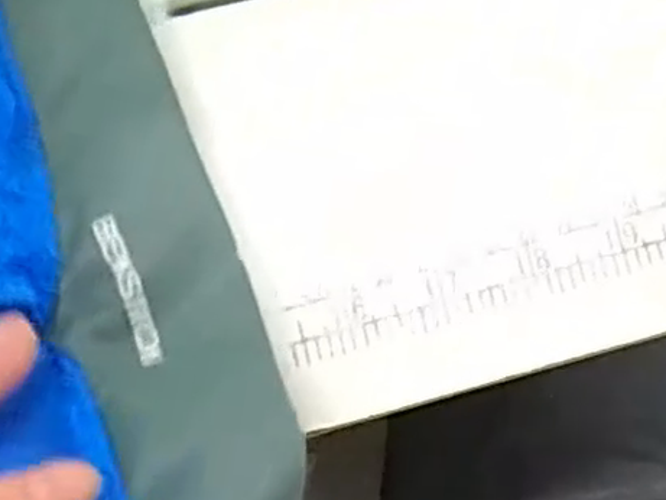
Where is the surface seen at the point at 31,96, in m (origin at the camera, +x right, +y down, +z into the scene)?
(-0.075, -0.039, 0.262)

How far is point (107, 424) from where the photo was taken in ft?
0.747

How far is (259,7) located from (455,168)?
71 mm

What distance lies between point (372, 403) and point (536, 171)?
0.078 m

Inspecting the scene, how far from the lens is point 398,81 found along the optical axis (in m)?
0.273

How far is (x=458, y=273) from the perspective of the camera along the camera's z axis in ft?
0.854

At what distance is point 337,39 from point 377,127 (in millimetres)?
28

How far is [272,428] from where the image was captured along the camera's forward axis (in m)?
0.210

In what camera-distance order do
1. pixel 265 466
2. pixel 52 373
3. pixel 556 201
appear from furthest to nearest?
pixel 556 201 → pixel 52 373 → pixel 265 466

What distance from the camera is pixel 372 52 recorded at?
27.4cm

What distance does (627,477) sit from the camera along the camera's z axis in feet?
1.391

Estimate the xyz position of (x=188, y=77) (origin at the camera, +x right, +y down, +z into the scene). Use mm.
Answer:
(-38, -47, 273)

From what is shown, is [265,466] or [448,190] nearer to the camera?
[265,466]

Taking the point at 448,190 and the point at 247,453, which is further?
the point at 448,190

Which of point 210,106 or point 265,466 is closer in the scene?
point 265,466

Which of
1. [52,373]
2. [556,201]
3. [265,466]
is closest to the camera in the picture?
[265,466]

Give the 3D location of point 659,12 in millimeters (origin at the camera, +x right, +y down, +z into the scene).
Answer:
(93, -69, 264)

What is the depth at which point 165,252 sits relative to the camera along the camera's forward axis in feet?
0.824

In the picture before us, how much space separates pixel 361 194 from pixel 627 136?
0.076 m

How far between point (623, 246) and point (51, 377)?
0.146 meters

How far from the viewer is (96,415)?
229 mm

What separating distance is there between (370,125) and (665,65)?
0.281 feet

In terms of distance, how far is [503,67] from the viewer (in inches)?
10.60
